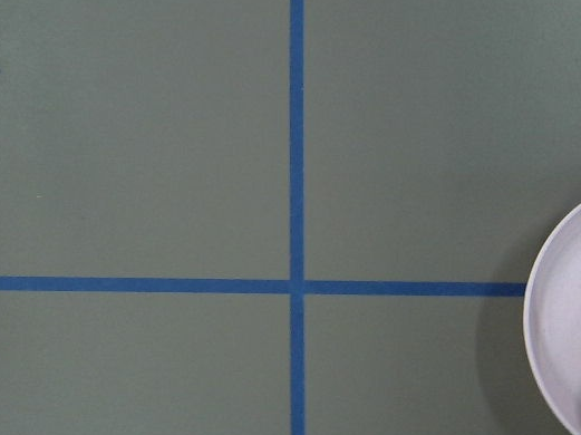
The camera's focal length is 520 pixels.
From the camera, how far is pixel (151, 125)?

37.3 cm.

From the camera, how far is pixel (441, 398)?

36.0 cm.

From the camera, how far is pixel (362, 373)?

36.1 cm.

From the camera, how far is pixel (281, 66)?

37.8 cm.

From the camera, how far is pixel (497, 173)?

37.4 cm.

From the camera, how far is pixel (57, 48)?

37.7 cm.

